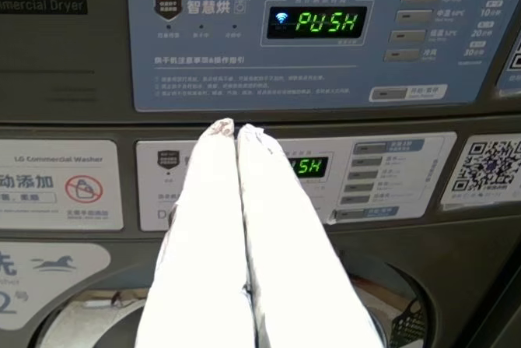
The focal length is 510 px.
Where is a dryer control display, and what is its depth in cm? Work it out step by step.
Location: (245, 43)
Endpoints: (131, 44), (500, 44)
Size in the image = 500 - 131 = 369 px
True size ≈ 28.0 cm
Depth = focal length · true size / size in the image = 510 · 28.0 / 369 = 38.7 cm
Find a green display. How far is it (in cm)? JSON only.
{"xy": [310, 167], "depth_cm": 45.4}
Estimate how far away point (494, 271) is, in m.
0.600
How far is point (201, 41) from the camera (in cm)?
36.8
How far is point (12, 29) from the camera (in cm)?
35.5
